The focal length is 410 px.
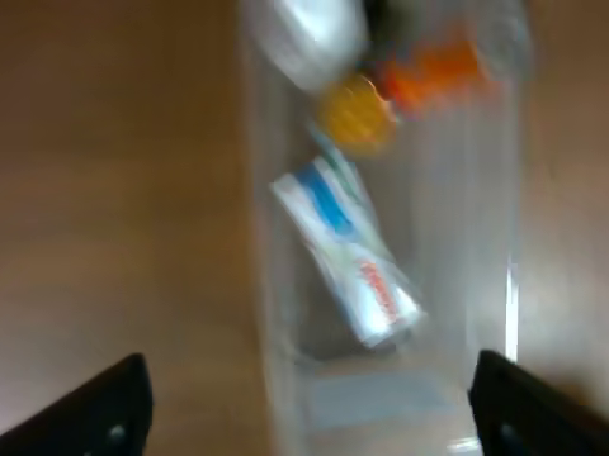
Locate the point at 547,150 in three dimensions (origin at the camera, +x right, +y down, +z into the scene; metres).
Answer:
(0.200, -0.064, 0.331)

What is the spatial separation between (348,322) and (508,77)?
23.1 cm

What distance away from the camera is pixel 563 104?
0.329 m

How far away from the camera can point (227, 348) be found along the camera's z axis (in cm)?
30.6

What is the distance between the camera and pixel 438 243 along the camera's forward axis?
32.4cm

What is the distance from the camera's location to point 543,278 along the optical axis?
1.120 feet

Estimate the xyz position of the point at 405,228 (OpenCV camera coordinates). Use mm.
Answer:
(79, 1, 319)

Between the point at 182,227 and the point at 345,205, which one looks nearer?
the point at 345,205

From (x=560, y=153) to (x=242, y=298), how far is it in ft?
0.926

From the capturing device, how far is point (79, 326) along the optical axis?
28.9 centimetres

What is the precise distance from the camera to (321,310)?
31.5 centimetres

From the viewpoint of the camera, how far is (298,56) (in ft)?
0.782

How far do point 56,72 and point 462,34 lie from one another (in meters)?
0.291

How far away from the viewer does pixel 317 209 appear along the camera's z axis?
0.271m

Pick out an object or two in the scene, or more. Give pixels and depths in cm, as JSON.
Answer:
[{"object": "container", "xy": [505, 304], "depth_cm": 33.8}]

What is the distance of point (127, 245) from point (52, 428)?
0.243 meters

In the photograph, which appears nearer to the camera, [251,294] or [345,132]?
[345,132]

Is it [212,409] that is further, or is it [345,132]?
[212,409]
